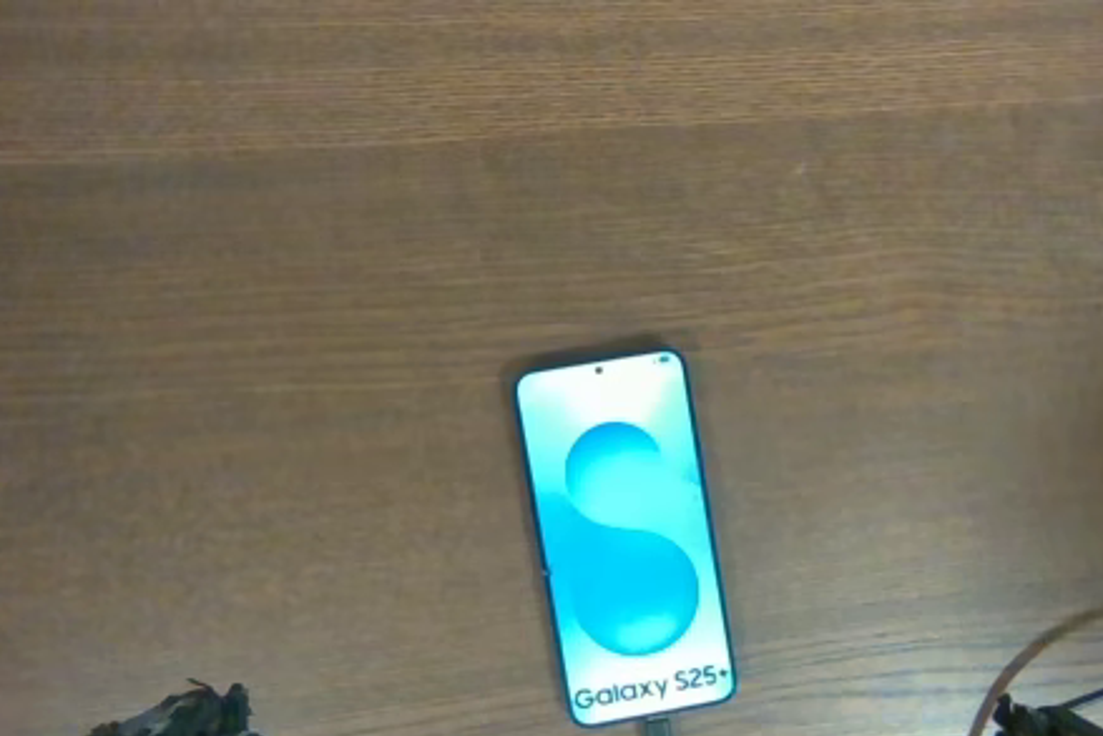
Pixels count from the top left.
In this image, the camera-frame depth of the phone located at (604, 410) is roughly 35.2 cm.
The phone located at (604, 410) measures 7.4 cm across.
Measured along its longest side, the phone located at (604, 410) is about 15.6 cm.
